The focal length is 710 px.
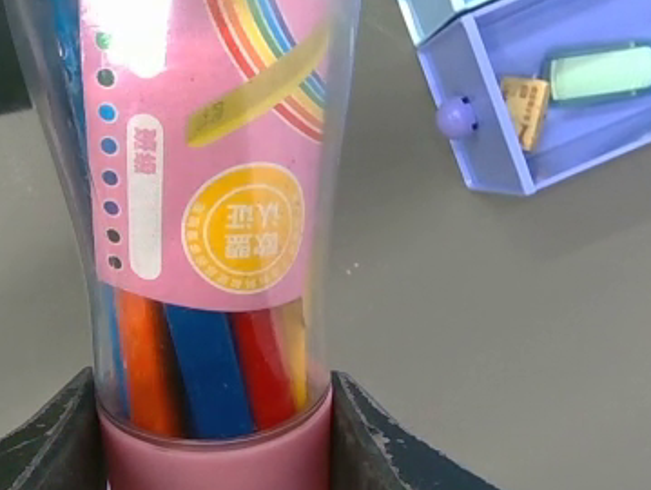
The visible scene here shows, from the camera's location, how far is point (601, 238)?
37.8cm

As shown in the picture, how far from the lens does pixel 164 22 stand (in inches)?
3.31

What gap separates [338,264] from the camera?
36.5 cm

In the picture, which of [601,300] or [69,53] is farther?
[601,300]

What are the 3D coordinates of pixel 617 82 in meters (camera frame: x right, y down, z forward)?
(0.135, -0.075, 0.354)

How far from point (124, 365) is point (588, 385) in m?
0.325

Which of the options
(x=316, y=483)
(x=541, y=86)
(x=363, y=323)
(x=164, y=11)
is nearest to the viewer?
(x=164, y=11)

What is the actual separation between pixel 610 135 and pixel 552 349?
0.110 metres

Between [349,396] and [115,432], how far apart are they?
0.136 ft

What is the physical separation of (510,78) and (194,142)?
285 mm

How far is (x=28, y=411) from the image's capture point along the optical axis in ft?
1.162

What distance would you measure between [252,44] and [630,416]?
36.0cm

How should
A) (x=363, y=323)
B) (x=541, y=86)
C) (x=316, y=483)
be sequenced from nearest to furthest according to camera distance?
(x=316, y=483) < (x=541, y=86) < (x=363, y=323)

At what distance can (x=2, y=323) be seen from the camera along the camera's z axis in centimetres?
35.0

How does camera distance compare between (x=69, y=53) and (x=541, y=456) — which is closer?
(x=69, y=53)

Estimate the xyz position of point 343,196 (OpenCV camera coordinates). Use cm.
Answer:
(0.8, -2.4, 36.3)

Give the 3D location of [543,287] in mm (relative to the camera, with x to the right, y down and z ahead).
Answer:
(109, 22, 376)

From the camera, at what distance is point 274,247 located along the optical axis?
0.332 feet

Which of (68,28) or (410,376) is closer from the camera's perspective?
(68,28)

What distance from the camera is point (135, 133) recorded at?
0.090m

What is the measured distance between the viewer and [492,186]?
0.334 meters

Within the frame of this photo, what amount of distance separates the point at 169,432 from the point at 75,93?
2.14 inches

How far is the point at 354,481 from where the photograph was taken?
0.109 meters
